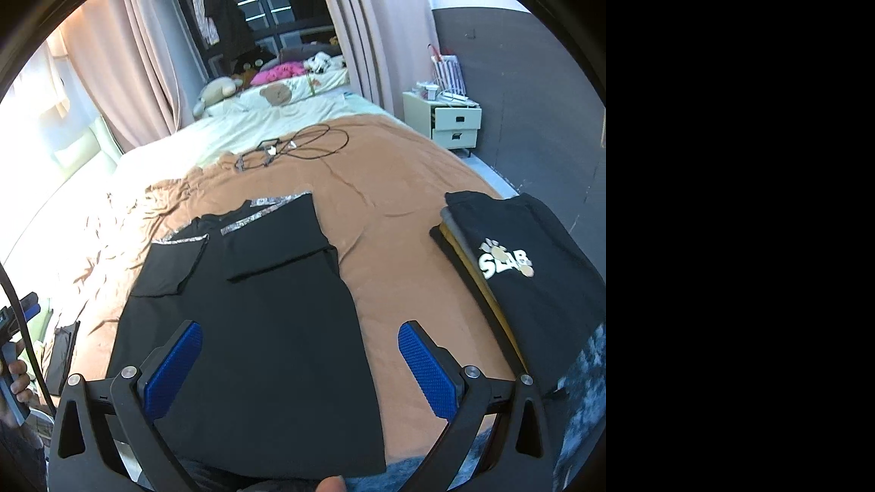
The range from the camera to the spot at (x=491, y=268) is 278 millimetres.
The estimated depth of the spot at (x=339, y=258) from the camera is 478 millimetres.
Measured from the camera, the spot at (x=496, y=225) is 312 millimetres away.
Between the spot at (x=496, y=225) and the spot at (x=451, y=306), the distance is 165 millimetres.
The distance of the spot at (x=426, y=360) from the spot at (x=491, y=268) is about 314 millimetres.
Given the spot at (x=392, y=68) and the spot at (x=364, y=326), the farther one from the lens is the spot at (x=392, y=68).
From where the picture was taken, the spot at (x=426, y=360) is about 79 millimetres away.
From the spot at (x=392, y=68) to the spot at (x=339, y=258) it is 1559 millimetres.
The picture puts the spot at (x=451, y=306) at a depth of 340 millimetres.
